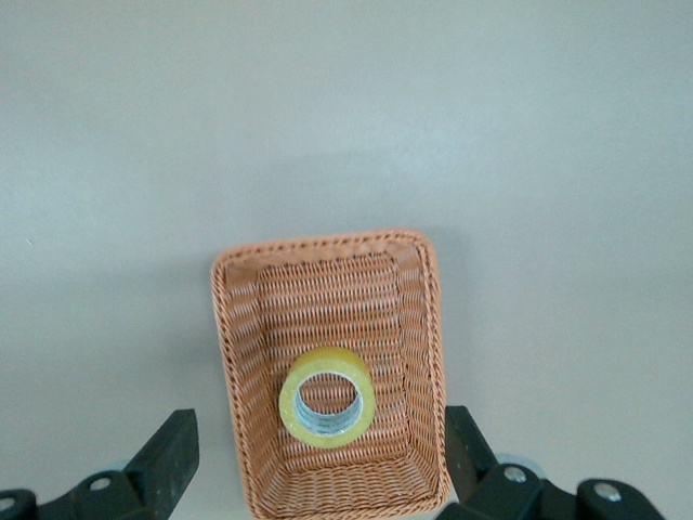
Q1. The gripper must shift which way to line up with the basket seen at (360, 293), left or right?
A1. right

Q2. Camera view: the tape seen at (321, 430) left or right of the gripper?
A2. left

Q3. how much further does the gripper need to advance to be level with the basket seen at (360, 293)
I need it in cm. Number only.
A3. 35

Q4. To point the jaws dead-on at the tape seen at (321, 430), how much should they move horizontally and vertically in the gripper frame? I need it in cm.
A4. left 2 / down 18

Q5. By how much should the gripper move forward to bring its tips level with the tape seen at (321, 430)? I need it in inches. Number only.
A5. 13

